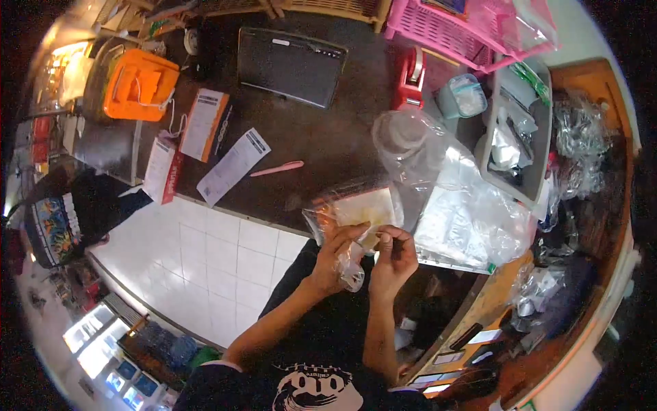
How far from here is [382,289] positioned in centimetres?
31.8

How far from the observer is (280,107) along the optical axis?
1.565ft

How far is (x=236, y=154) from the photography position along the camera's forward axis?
1.628 feet

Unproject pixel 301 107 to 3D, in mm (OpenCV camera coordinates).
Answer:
(-64, -234, 479)

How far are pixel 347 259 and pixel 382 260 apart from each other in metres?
0.065

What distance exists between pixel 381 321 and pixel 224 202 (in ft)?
1.595

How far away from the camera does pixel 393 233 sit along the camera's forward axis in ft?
1.106

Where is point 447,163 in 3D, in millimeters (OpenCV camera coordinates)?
(311, -102, 477)

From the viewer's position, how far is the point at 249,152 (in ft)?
1.630

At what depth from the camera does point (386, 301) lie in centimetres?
32.0

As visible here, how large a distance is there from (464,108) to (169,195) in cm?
81.3

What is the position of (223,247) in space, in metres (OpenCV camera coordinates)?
(-0.823, 0.356, 1.486)

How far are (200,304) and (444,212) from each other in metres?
2.355

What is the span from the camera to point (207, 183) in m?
0.517

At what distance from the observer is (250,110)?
1.552 ft

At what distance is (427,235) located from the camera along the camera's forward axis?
20.30 inches
